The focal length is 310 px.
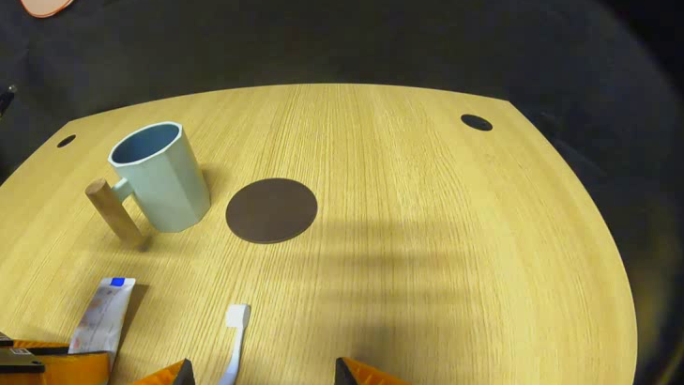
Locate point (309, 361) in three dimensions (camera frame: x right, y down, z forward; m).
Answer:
(-0.015, 0.119, 0.163)

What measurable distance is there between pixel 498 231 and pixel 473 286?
7.7cm

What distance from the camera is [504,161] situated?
358 millimetres

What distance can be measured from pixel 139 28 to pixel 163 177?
0.507 metres

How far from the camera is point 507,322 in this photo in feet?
0.617

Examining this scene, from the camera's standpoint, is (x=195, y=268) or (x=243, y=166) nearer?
(x=195, y=268)

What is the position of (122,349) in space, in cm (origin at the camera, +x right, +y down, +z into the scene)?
(-15.3, 12.8, 14.6)

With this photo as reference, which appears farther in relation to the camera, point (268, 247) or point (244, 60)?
point (244, 60)

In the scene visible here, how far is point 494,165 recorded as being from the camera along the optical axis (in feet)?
1.134

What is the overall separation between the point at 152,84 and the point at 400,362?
69.2 centimetres

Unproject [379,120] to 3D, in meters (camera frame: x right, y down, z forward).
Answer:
(0.057, -0.114, 0.414)

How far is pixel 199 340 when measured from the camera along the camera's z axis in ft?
0.542

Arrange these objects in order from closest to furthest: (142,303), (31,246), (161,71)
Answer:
(142,303) → (31,246) → (161,71)

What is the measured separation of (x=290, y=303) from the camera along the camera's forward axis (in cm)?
19.6

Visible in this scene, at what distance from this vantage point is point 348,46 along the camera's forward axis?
1.610 feet

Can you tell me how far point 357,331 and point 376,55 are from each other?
0.504 metres

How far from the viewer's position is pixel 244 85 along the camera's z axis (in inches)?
22.47

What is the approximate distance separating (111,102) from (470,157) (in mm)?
738

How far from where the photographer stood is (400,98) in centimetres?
49.4

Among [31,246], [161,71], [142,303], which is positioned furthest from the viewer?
[161,71]

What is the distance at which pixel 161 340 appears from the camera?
16.0cm

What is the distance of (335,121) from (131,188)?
0.282 metres

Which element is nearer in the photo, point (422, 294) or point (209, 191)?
point (422, 294)
